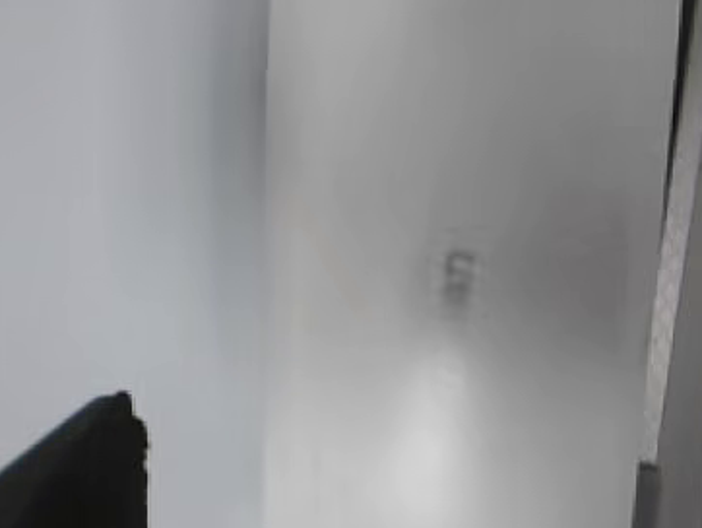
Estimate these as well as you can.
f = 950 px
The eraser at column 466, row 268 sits 152 mm from the camera.
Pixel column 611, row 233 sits 148 mm from the camera.
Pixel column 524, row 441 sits 159 mm from the camera.
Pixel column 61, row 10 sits 179 mm from the camera.
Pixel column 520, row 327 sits 154 mm from the camera.
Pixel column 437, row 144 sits 148 mm from the camera.
